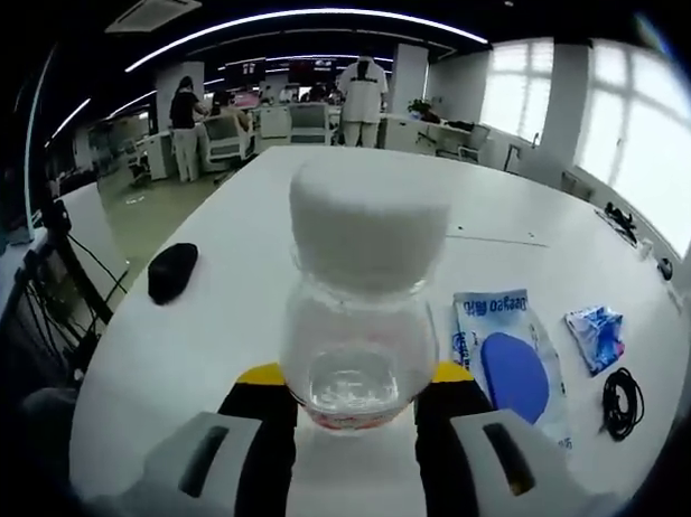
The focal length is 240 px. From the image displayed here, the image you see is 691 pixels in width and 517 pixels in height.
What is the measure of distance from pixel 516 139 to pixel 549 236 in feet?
11.72

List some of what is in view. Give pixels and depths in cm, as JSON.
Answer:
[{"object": "white table", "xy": [236, 272], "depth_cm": 27.5}, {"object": "black mouse", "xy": [173, 271], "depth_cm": 23.5}]

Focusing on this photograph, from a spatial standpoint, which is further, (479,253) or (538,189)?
(538,189)

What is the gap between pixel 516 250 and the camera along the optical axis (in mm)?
347

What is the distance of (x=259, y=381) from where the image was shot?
0.279 feet

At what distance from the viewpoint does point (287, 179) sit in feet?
1.75

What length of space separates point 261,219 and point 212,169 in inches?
126.55

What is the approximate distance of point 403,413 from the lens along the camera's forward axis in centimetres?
15.4

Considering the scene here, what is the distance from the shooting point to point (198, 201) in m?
2.16

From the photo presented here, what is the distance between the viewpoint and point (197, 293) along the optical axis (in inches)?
9.51

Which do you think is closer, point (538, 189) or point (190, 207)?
point (538, 189)

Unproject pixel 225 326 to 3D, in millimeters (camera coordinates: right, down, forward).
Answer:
(-123, 69, 212)

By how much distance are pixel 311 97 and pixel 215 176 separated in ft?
5.41

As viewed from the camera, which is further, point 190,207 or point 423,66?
point 423,66

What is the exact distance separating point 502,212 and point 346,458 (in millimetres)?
577

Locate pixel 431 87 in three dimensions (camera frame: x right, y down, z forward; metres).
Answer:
(2.425, -4.944, 5.162)

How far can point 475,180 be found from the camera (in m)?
0.66

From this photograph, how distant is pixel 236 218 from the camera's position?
1.244ft
